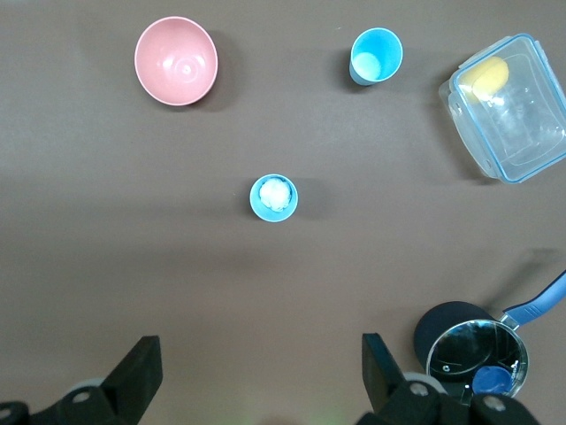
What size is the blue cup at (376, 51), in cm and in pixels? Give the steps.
Real size ≈ 8.5 cm
Opposite edges: (376, 27), (376, 82)
Apparent size = 82 - 27 = 55 px
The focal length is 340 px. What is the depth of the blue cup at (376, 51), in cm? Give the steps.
Distance from the camera = focal length * real size / apparent size = 340 * 8.5 / 55 = 52.5 cm
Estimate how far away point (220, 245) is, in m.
0.644
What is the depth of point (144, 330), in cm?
67.7
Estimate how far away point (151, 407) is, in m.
0.705
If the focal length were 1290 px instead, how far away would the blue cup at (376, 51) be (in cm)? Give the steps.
Distance from the camera = focal length * real size / apparent size = 1290 * 8.5 / 55 = 199.4 cm
